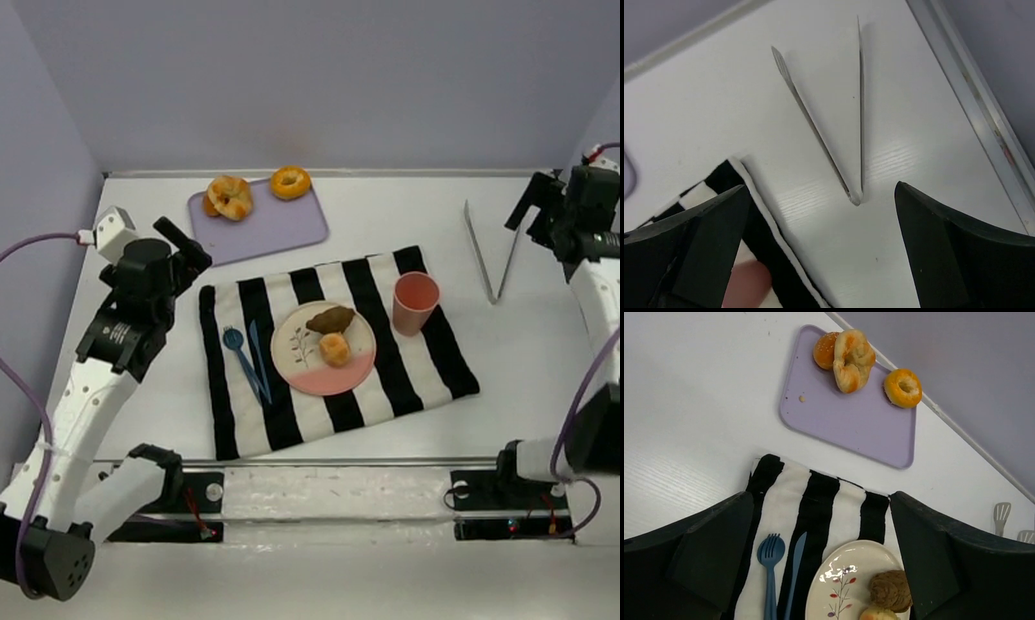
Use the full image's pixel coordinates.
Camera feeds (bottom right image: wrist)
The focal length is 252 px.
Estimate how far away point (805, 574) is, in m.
0.38
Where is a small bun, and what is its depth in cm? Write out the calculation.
Position in the image: (824, 350)
Endpoints: (821, 368), (827, 333)
Size in pixels = √((827 - 821)² + (368 - 333)²) = 36 px
Actual size ≈ 6.2 cm
Depth = focal length · actual size / size in pixels = 252 · 6.2 / 36 = 43.4 cm
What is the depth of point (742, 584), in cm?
32.9
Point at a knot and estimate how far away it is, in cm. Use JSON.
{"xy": [853, 358], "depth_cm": 45.1}
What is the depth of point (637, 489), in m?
0.30
